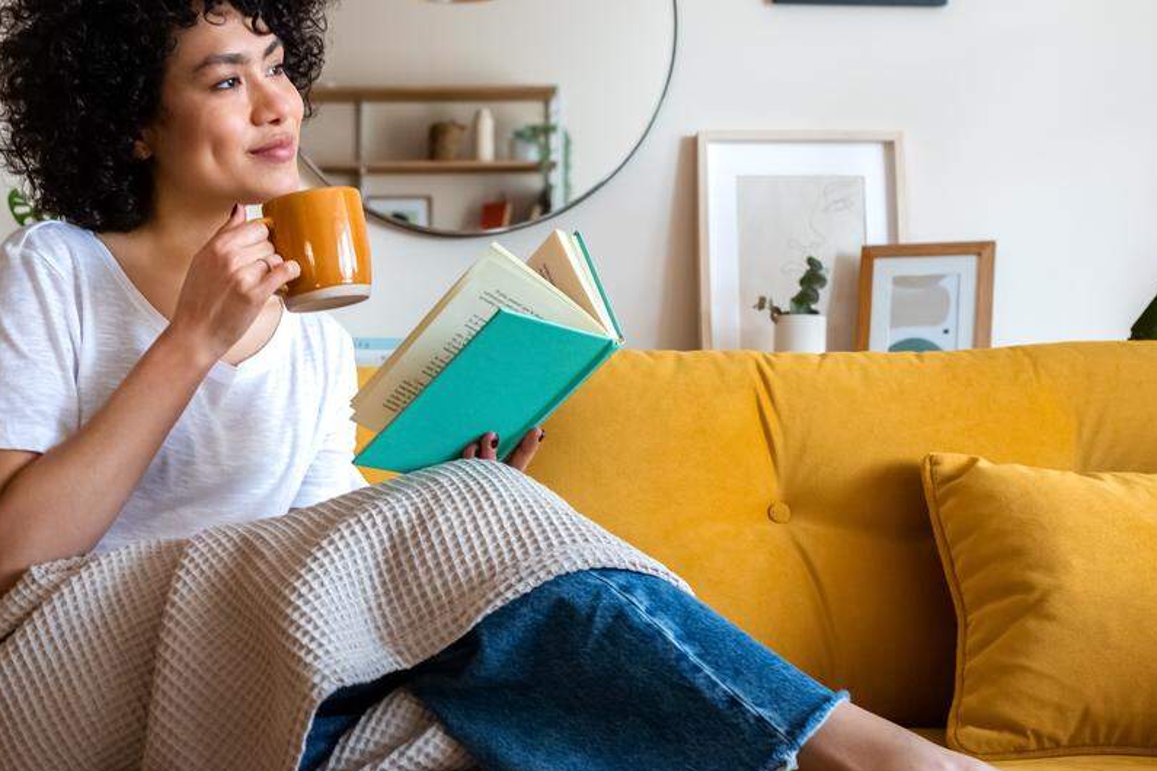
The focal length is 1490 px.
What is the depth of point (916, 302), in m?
2.363
